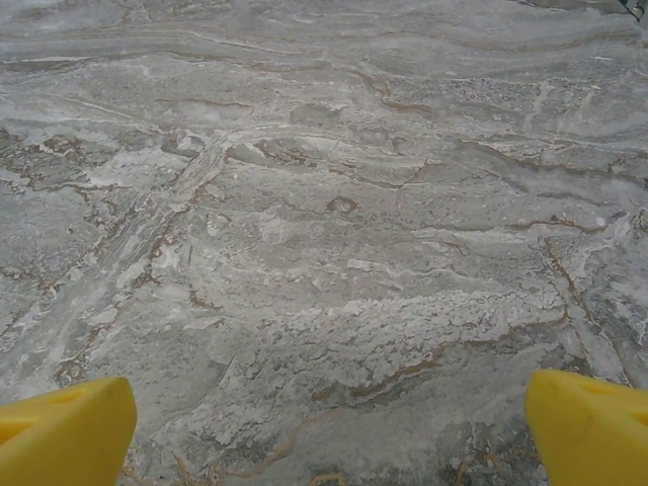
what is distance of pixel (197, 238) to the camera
That's 19.0 cm.
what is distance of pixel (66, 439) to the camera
That's 7.2 cm.
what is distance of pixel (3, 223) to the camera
That's 20.0 cm.
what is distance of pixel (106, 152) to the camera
That's 23.0 cm.
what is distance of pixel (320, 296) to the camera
That's 16.9 cm.
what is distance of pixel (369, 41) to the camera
That's 29.7 cm.
